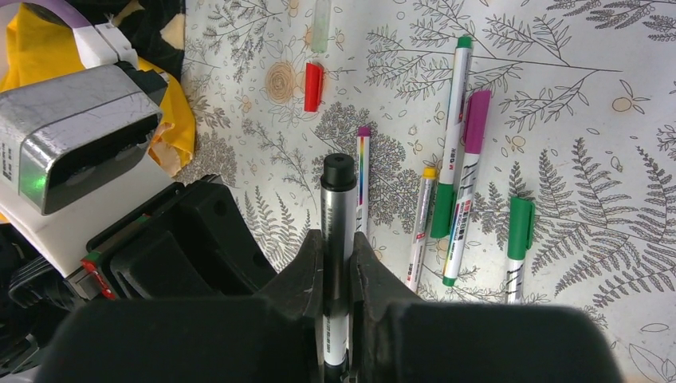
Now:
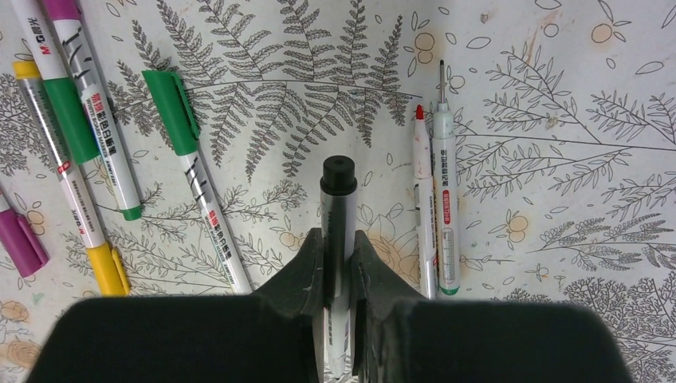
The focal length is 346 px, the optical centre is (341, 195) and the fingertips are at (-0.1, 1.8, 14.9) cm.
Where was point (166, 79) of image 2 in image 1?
[527, 206]
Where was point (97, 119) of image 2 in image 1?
[462, 215]
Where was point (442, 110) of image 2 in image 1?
out of view
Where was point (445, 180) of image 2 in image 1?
out of view
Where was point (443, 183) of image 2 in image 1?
out of view
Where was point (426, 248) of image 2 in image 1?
out of view
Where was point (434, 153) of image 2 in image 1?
out of view
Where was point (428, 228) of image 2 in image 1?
out of view
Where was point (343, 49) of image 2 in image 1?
out of view
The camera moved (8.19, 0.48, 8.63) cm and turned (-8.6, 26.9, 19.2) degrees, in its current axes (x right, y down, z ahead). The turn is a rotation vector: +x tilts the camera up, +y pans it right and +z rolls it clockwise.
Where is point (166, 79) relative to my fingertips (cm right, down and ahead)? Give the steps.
Match in image 1: (527, 206)
Lens distortion: small
Without the rotation = (527, 206) rotated by (8.6, -26.9, -19.2) degrees = (339, 126)
Shift in x = 339 - 166 = 173 px
Pixels from centre = 339 - 341 = -2 px
Depth = (focal length · move right - pixels from centre · move ahead) / shift = (346 · 8.19 - (-2) · 8.63) / 173 = (2833.74 - (-17.26)) / 173 = 2851 / 173 = 16.5 cm
Right of the camera = (x - centre x) · depth / focal length = (166 - 341) · 16.5 / 346 = -8.3 cm
Down from the camera = (y - centre y) · depth / focal length = (79 - 195) · 16.5 / 346 = -5.5 cm
From the fingertips = (right, down, depth) - fingertips = (-8.3, -5.5, 16.5) - (-0.1, 1.8, 14.9) = (-8.2, -7.3, 1.6) cm
If I closed now, would that point be between the fingertips? no
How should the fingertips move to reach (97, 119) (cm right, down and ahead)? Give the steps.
Match in image 1: (462, 215)
Lens distortion: small
Without the rotation = (462, 215) rotated by (8.6, -26.9, -19.2) degrees = (289, 151)
Shift in x = 289 - 97 = 192 px
Pixels from centre = 289 - 341 = -52 px
Depth = (focal length · move right - pixels from centre · move ahead) / shift = (346 · 8.19 - (-52) · 8.63) / 192 = (2833.74 - (-448.76)) / 192 = 3282.5 / 192 = 17.1 cm
Right of the camera = (x - centre x) · depth / focal length = (97 - 341) · 17.1 / 346 = -12.1 cm
Down from the camera = (y - centre y) · depth / focal length = (119 - 195) · 17.1 / 346 = -3.8 cm
From the fingertips = (right, down, depth) - fingertips = (-12.1, -3.8, 17.1) - (-0.1, 1.8, 14.9) = (-12.0, -5.6, 2.2) cm
If I closed now, would that point be between the fingertips? no
